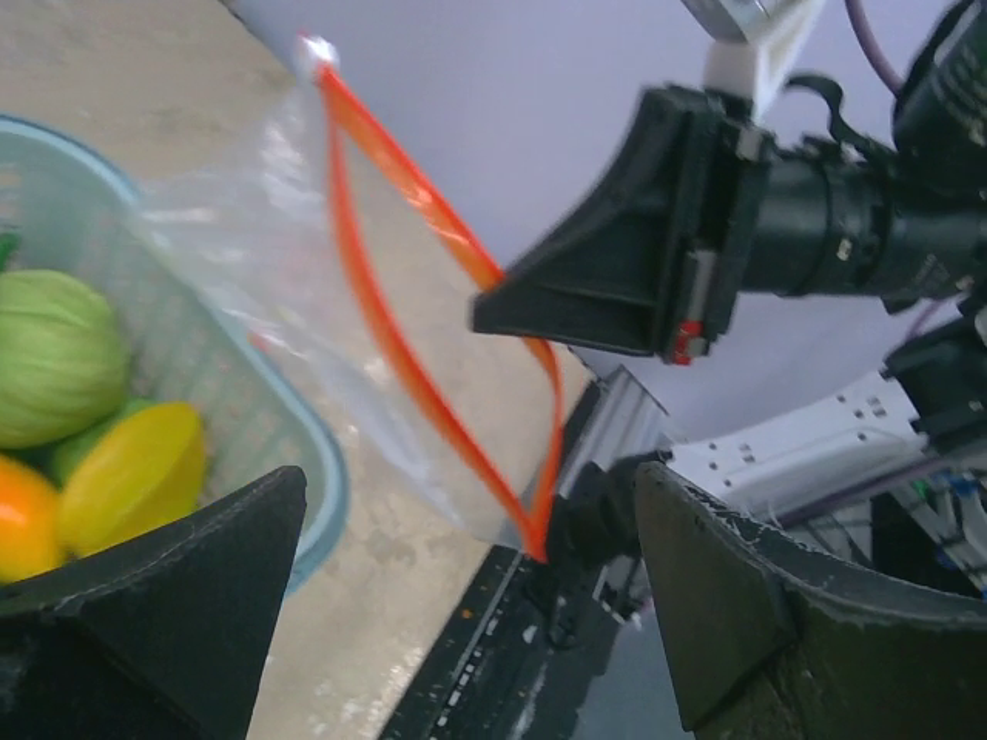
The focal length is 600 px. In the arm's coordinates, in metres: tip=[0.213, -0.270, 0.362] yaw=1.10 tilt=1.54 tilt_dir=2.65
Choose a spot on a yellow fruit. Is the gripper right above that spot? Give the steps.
Yellow fruit: at (139, 481)
Spot straight below the gripper: (176, 715)
Offset right in the picture ≈ -0.070 m
Offset up in the picture ≈ 0.082 m
Picture right, in the arm's axes = (cos(yaw), sin(yaw)) = (cos(1.10), sin(1.10)) = (0.454, 0.891)
Picture up, in the arm's axes = (-sin(yaw), cos(yaw)) = (-0.891, 0.454)
Move = offset right · picture right + offset up · picture up = -0.070 · (0.454, 0.891) + 0.082 · (-0.891, 0.454) = (-0.105, -0.025) m
Goal = tip + move = (0.213, -0.270) + (-0.105, -0.025) = (0.108, -0.295) m
Length of the move = √((-0.105)² + (-0.025)²) = 0.108 m
Lined up (within 0.02 m)? 0.108 ≥ 0.02, so no
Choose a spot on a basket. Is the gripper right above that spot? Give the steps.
Basket: at (67, 201)
Spot straight below the gripper: (176, 715)
Offset right in the picture ≈ -0.163 m
Offset up in the picture ≈ 0.222 m
Picture right, in the arm's axes = (cos(yaw), sin(yaw)) = (cos(1.10), sin(1.10)) = (0.454, 0.891)
Picture up, in the arm's axes = (-sin(yaw), cos(yaw)) = (-0.891, 0.454)
Move = offset right · picture right + offset up · picture up = -0.163 · (0.454, 0.891) + 0.222 · (-0.891, 0.454) = (-0.272, -0.044) m
Goal = tip + move = (0.213, -0.270) + (-0.272, -0.044) = (-0.059, -0.314) m
Length of the move = √((-0.272)² + (-0.044)²) = 0.276 m
Lined up (within 0.02 m)? 0.276 ≥ 0.02, so no
